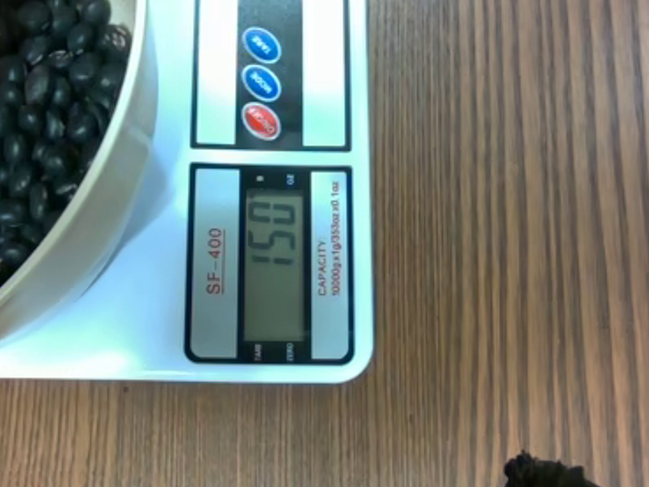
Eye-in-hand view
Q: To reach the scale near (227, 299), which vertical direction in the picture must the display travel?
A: Down.
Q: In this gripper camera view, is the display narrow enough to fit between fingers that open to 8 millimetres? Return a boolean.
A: False
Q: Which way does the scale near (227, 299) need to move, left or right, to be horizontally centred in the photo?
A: Right.
